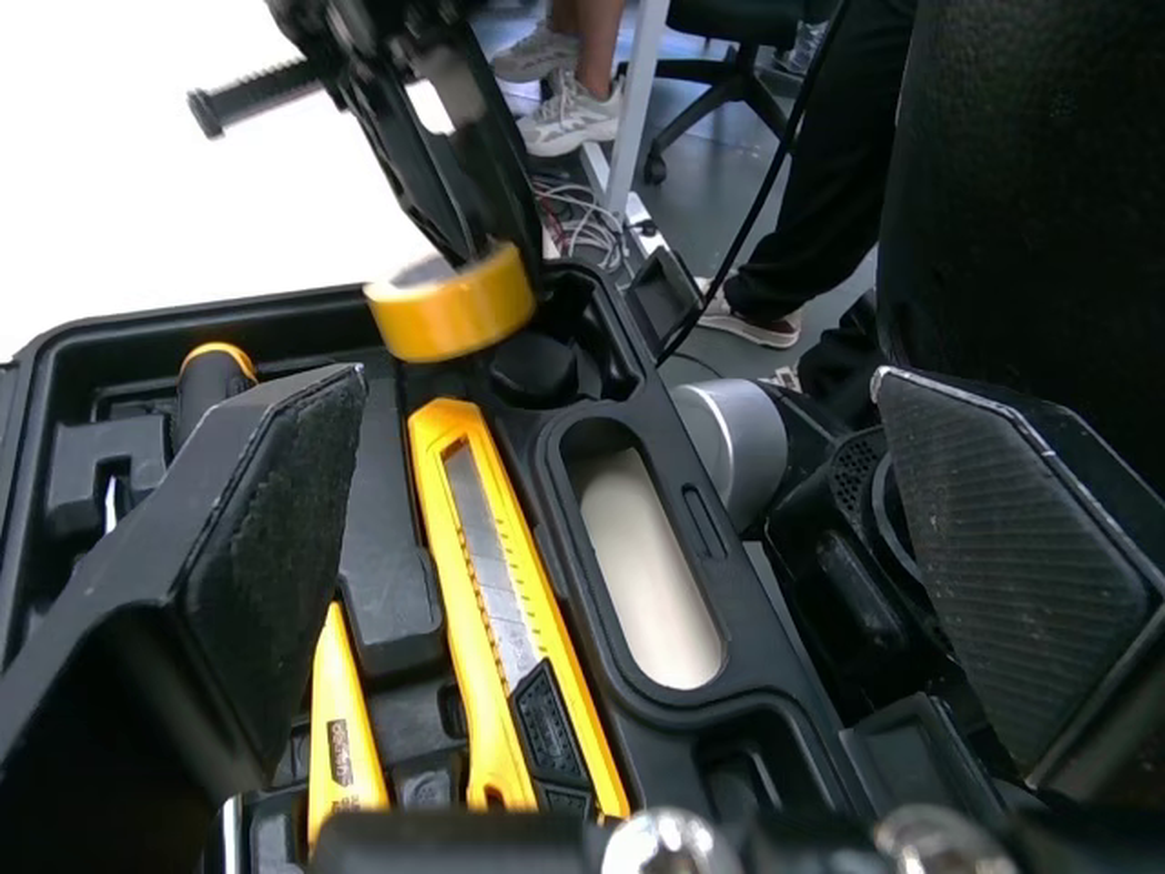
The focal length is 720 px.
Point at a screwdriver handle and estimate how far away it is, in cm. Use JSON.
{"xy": [277, 86], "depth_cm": 23.0}
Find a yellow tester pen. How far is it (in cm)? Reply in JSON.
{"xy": [346, 782], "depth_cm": 16.7}
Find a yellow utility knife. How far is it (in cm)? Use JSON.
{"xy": [539, 754], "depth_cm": 17.5}
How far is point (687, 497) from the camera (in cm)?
23.1
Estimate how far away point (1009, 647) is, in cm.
7.2
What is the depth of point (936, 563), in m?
0.086
